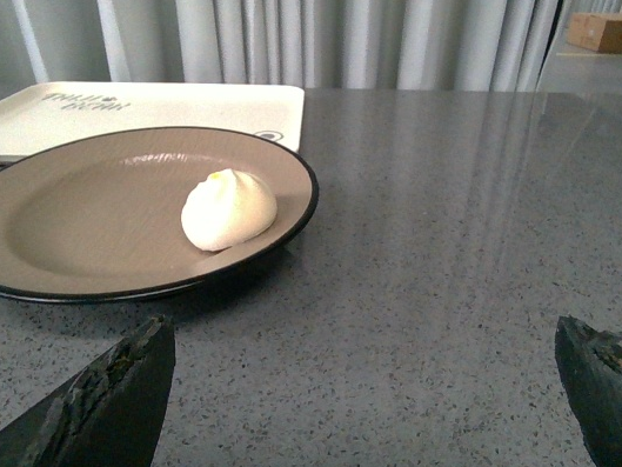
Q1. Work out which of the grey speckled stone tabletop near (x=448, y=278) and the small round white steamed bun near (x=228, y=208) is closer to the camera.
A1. the small round white steamed bun

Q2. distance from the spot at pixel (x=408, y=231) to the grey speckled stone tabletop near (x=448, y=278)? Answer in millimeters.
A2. 62 millimetres

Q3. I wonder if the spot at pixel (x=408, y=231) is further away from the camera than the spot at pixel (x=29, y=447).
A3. yes

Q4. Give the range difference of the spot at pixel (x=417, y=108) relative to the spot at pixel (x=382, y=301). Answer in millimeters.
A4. 343 millimetres

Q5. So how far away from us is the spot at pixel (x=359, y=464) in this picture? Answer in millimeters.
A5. 195 millimetres

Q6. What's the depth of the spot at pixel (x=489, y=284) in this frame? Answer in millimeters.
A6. 301 millimetres

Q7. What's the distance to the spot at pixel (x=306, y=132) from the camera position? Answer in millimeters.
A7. 541 millimetres

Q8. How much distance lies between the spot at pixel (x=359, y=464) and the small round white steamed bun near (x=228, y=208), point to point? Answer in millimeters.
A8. 142 millimetres

